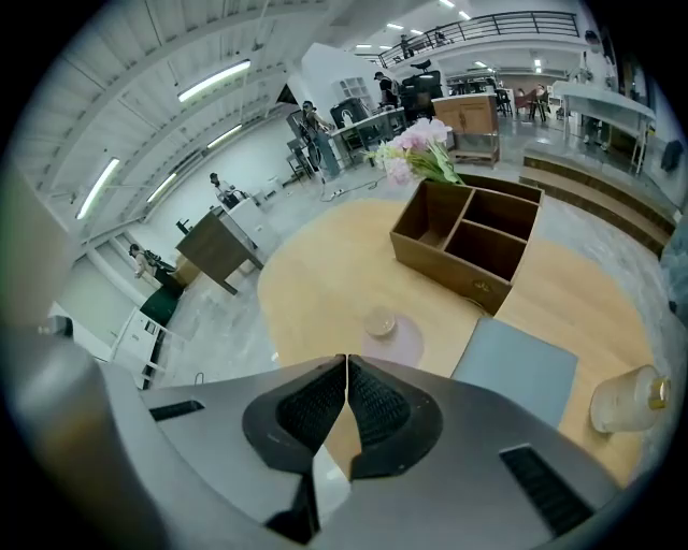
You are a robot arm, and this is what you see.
[request] Report the depth value at the surface at column 318, row 188. Use feet.
[reply] 9.6 feet
[request] Tell me if the surface at column 201, row 269 is nearer to the camera than 2.5 feet.
[reply] no
[request] Now determine: the surface at column 303, row 139 or the surface at column 201, row 215, which is farther from the camera?
[reply] the surface at column 201, row 215
[request] Estimate, in the real 3D scene, the distance from the surface at column 318, row 188 to the surface at column 201, row 269. Use feet.
[reply] 8.2 feet
